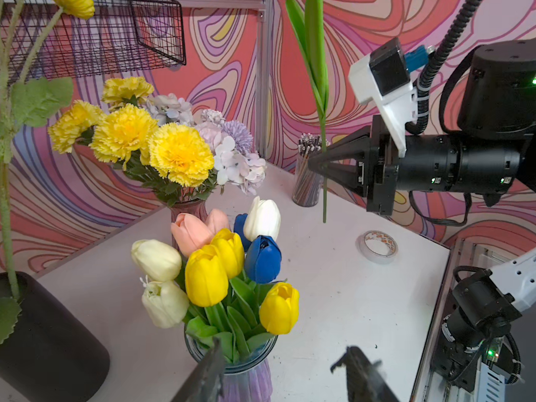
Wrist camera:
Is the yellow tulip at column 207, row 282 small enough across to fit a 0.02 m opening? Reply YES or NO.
NO
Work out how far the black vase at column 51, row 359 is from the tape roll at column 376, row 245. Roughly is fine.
About 0.65 m
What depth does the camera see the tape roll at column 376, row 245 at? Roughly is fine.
About 0.67 m
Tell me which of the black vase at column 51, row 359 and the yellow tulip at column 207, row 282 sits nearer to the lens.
The yellow tulip
